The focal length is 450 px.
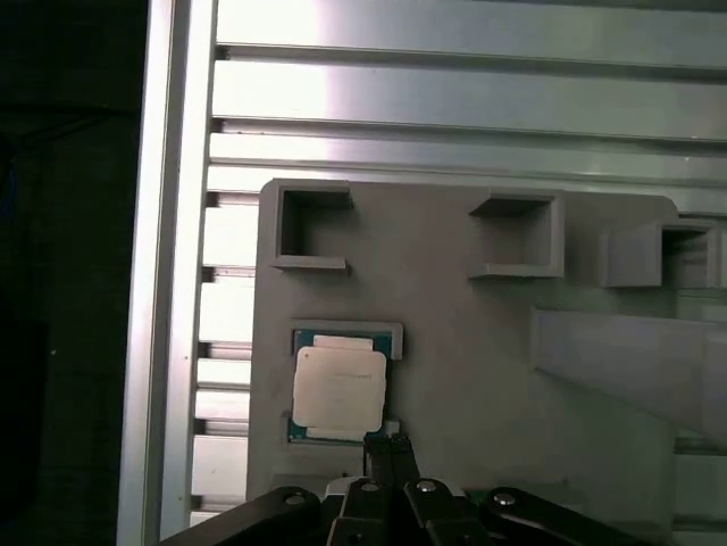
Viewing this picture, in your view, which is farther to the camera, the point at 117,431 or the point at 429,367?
the point at 117,431

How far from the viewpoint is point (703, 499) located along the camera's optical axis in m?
0.236

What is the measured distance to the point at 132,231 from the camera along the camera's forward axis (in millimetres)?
1075

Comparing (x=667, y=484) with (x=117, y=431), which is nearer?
(x=667, y=484)

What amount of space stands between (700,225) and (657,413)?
108 millimetres

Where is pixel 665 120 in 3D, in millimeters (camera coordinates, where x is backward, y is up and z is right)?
(-241, 85, 164)

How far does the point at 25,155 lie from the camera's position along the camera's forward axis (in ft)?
3.533

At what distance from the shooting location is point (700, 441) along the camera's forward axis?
237 mm

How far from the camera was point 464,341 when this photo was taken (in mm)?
231

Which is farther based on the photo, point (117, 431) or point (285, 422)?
point (117, 431)

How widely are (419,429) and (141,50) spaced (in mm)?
1193

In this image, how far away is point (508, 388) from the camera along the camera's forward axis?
230 mm

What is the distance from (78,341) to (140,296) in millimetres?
1007

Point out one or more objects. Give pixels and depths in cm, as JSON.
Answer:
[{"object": "grey fixture", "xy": [477, 386], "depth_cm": 23.0}, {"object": "cpu", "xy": [337, 388], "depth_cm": 21.5}]

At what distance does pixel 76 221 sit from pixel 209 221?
40.72 inches

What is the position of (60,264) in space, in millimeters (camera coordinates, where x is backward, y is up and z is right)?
(-1072, 32, -721)

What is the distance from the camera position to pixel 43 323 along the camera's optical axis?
106.7cm

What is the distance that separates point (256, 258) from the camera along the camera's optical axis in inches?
9.18
